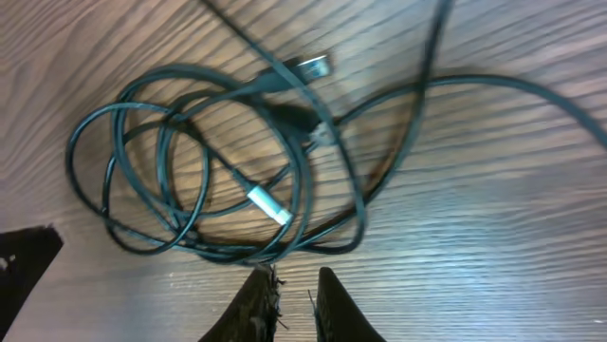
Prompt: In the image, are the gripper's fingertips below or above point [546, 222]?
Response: Below.

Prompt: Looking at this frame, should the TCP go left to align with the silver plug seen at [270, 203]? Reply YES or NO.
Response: YES.

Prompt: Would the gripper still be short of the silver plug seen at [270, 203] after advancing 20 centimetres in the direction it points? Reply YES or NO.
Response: NO.

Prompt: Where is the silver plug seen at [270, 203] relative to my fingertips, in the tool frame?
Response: Left: 2.0 centimetres, then down: 3.0 centimetres, then forward: 9.7 centimetres.

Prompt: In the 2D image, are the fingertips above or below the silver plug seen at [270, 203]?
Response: Below.

